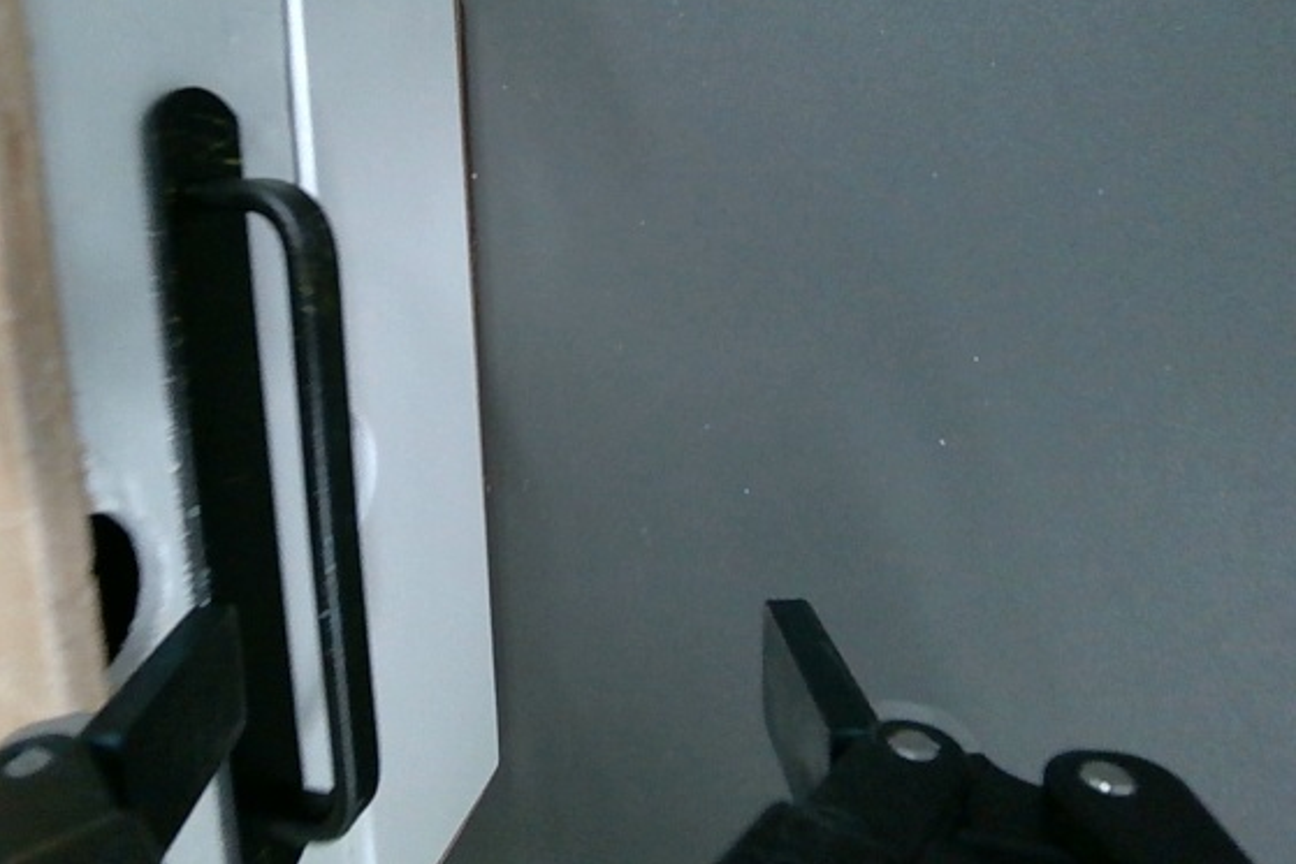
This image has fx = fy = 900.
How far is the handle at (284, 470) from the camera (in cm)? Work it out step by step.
True size ~ 3.6 cm
Endpoints: (193, 480), (350, 464)
Size in pixels = sqrt((350 - 193)**2 + (480 - 464)**2) = 158 px
Depth = focal length * true size / size in pixels = 900 * 3.6 / 158 = 20.5 cm
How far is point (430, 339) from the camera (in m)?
0.312
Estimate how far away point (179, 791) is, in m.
0.127
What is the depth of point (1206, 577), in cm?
30.0
